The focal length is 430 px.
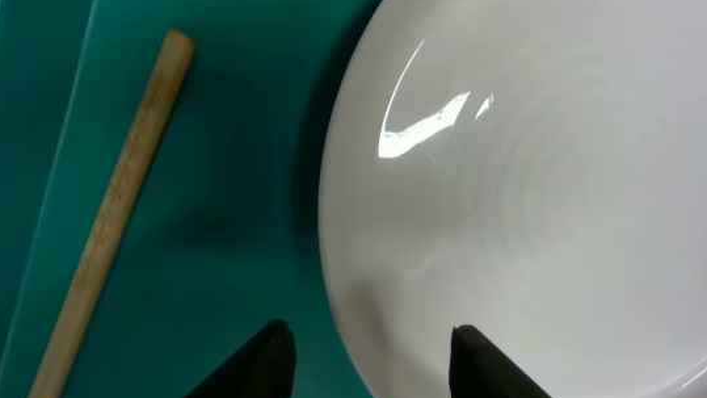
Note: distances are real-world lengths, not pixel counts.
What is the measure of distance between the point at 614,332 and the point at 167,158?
0.481 ft

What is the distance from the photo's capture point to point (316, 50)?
11.9cm

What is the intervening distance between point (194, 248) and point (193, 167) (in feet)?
0.077

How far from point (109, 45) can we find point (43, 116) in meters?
0.024

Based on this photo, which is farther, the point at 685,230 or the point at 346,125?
the point at 685,230

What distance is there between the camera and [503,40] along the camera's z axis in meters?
0.115

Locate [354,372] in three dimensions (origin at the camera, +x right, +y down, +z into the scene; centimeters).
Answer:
(0.1, 5.5, 13.5)

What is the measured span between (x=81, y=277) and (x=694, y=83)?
19.0 cm

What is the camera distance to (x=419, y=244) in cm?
12.1

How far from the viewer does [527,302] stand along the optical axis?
0.420ft

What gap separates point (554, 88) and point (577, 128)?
1.4 cm

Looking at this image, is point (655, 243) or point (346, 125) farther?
point (655, 243)

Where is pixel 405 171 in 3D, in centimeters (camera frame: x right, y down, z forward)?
(1.5, -0.8, 11.7)

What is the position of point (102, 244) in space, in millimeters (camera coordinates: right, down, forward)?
(-68, 13, 119)

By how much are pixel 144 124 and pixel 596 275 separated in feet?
0.457

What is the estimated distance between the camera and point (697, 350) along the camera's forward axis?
14.0 cm

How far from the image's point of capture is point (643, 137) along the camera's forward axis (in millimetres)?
127

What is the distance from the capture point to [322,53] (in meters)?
0.119

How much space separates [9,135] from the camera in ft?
0.354

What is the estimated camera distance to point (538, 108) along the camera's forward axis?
0.120 meters
